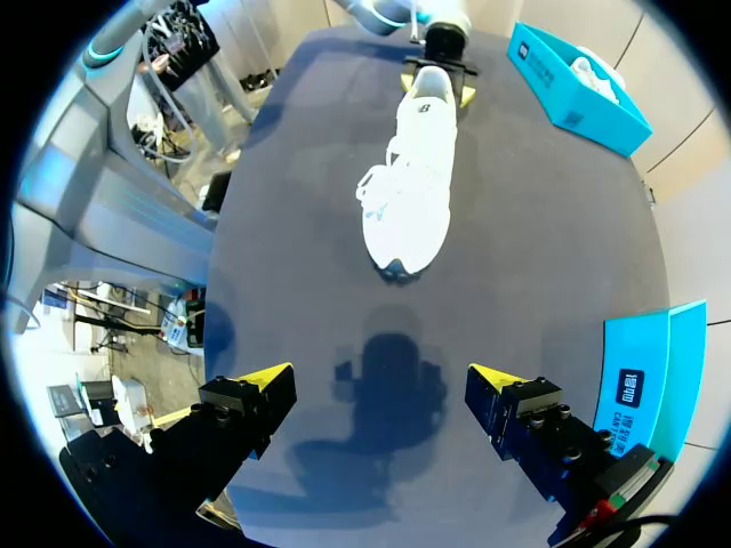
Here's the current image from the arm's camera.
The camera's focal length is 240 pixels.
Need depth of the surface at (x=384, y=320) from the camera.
~289 millimeters

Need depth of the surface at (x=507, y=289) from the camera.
~285 millimeters

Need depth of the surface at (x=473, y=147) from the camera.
~328 millimeters

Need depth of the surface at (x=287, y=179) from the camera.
~337 millimeters

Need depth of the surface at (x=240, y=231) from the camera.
~327 millimeters

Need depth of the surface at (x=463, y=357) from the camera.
~274 millimeters

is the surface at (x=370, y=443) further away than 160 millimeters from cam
yes

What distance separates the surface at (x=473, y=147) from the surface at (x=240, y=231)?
~397 millimeters

